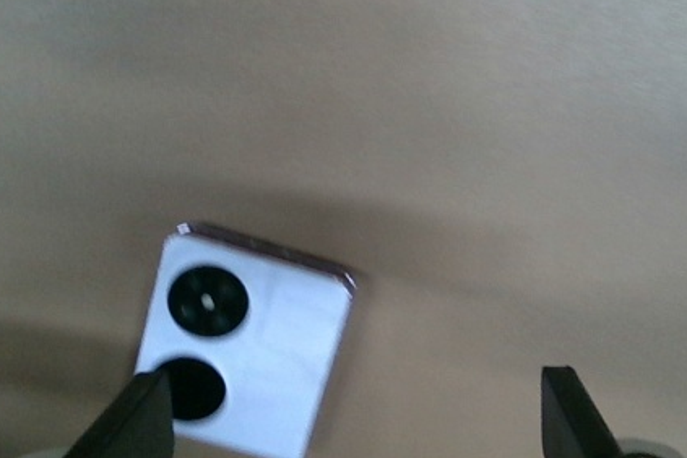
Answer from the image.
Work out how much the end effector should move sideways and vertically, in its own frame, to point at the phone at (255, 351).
left by 1.8 in, then down by 1.1 in
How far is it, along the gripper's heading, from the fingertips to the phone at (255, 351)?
3.2 in
